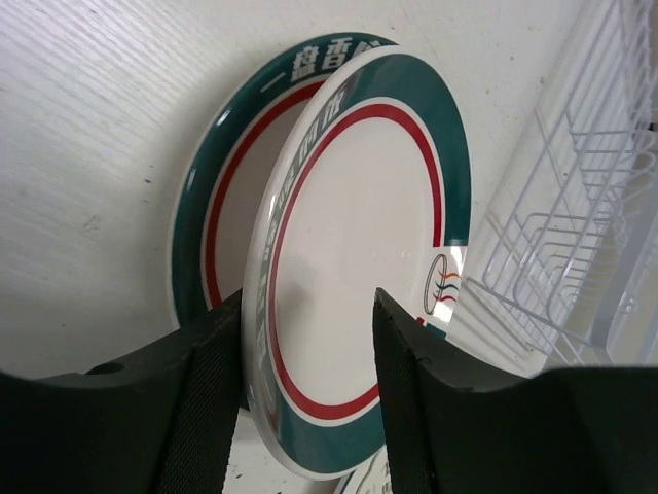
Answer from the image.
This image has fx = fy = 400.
**Question:** Please report the distance between the lens and the green-and-red rimmed plate at (221,175). Use cm. Roughly is fine.
**Answer:** 16 centimetres

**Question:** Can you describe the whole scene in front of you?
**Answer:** My two black gripper fingers are around a white plate with a green border and a red ring, and a similar plate lies behind it on a pale surface. A white wire rack stands on the right side of the view.

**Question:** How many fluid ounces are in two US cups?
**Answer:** There are 16 US fluid ounces in two US cups.

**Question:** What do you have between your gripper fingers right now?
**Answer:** I have a white plate with a green and red rim between my fingers.

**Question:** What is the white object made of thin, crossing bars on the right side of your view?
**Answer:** It is a wire rack.

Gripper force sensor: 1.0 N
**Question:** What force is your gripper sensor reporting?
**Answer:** My gripper force sensor is reporting 1.0 N.

**Question:** How far is point (148,74) from where the picture was taken? Use cm. Roughly is fine.
**Answer:** 14 centimetres

